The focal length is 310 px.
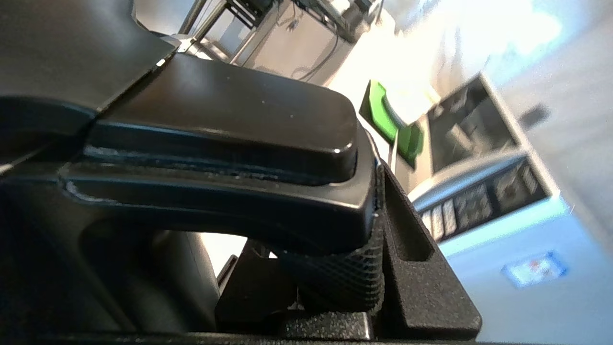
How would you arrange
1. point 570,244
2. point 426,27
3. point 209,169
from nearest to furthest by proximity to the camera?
1. point 209,169
2. point 570,244
3. point 426,27

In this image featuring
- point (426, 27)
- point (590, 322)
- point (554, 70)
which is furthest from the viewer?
point (426, 27)

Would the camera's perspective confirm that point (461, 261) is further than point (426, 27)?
No

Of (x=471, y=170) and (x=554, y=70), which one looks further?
(x=554, y=70)

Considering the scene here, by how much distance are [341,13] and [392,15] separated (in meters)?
0.635

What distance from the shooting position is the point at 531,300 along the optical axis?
1.486 feet

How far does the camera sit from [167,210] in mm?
52

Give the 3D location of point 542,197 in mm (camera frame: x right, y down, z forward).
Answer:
(278, 28, 366)

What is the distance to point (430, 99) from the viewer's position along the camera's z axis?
4.159 feet

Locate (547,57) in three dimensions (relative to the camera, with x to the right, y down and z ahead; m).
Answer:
(0.895, -0.440, 1.154)

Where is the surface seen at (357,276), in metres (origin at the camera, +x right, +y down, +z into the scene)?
(0.009, 0.020, 0.062)

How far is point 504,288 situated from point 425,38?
1.127m

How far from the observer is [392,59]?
1.300 m

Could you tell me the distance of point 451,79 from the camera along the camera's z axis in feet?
4.331

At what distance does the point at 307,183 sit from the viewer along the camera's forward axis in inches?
2.18

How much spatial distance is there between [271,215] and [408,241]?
0.043 meters

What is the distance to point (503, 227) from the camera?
39.5cm

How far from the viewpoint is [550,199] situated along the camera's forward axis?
358 millimetres

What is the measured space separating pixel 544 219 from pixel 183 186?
0.445 metres

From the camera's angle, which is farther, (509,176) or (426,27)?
(426,27)

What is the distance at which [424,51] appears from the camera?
1.310 meters

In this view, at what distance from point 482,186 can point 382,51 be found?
38.26 inches
